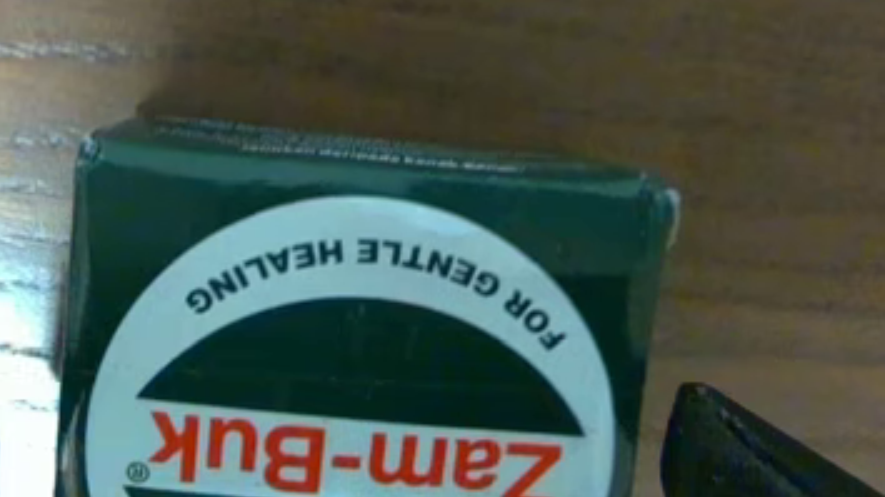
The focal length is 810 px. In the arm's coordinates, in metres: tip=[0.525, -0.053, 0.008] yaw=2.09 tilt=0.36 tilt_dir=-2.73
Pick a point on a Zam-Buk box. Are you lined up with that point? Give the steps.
Zam-Buk box: pixel (361, 378)
Where the gripper would land: (326, 446)
Gap right in the picture ~ 0.003 m
Gap up in the picture ~ 0.013 m
Picture right, in the arm's axes = (cos(yaw), sin(yaw)) = (cos(2.09), sin(2.09)) = (-0.496, 0.868)
Picture up, in the arm's axes = (-sin(yaw), cos(yaw)) = (-0.868, -0.496)
Move = gap right * picture right + gap up * picture up = 0.003 * (-0.496, 0.868) + 0.013 * (-0.868, -0.496) = (-0.013, -0.004) m
Target = tip + move = (0.525, -0.053) + (-0.013, -0.004) = (0.512, -0.057) m
Distance to move = sqrt((-0.013)**2 + (-0.004)**2) = 0.014 m
Lined up (within 0.02 m)? 0.014 < 0.02, so yes
